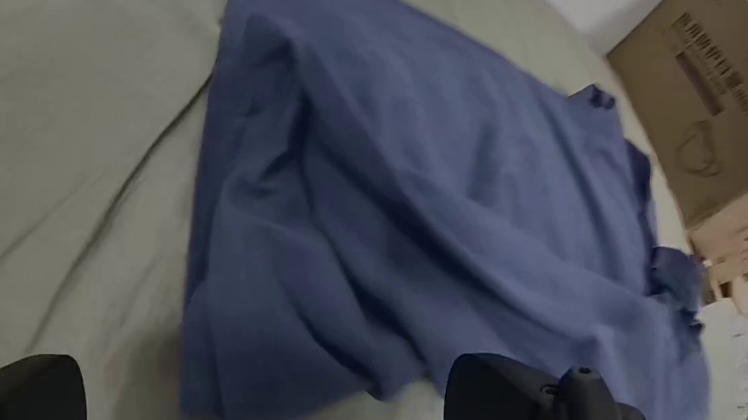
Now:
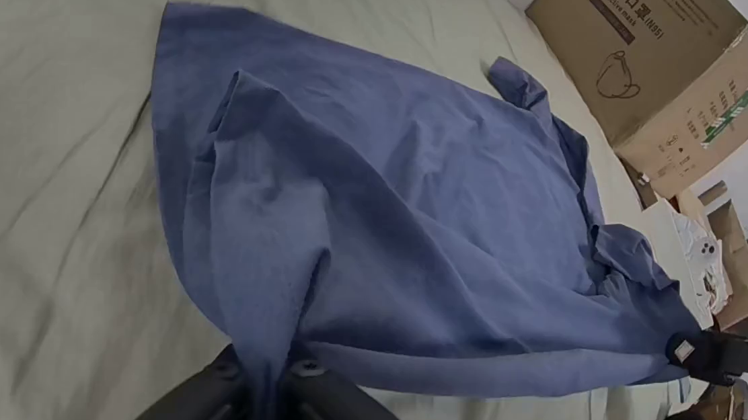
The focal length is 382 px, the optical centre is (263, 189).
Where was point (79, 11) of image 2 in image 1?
[66, 7]
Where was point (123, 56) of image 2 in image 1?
[111, 89]
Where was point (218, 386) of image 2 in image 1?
on the gripper
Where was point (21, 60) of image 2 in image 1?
out of view
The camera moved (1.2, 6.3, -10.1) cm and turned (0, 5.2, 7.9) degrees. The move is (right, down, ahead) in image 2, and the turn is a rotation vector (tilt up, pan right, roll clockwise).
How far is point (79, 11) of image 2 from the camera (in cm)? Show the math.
In image 1: (66, 7)
Lens distortion: too large to triangulate
Estimated depth ≈ 27.3 cm
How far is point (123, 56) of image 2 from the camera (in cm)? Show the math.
In image 1: (111, 89)
Lens distortion: too large to triangulate
Estimated depth ≈ 26.1 cm
